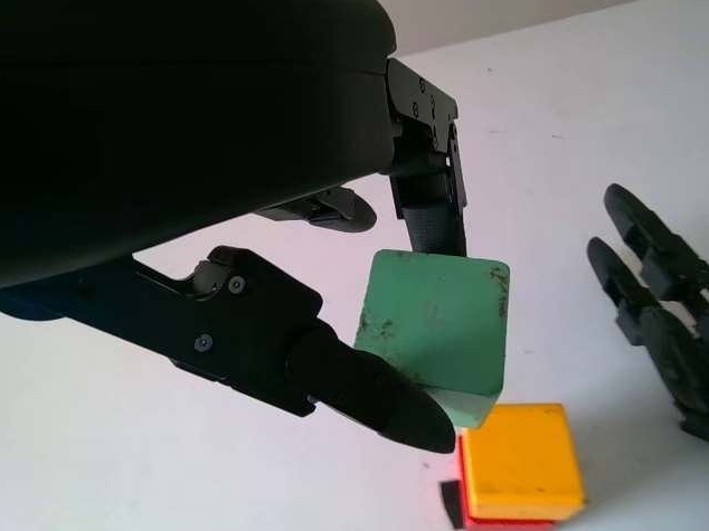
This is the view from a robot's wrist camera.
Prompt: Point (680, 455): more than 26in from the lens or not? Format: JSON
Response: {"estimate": false}

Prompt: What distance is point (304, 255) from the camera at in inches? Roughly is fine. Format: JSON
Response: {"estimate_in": 17}

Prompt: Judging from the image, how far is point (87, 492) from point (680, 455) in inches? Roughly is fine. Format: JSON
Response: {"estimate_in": 16}

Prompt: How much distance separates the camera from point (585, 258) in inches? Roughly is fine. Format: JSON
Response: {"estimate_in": 14}

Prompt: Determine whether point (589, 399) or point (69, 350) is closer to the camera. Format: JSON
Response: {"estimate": "point (589, 399)"}

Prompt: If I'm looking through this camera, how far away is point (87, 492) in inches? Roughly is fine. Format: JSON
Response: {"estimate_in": 13}

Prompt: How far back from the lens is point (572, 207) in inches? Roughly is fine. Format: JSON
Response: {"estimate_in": 15}

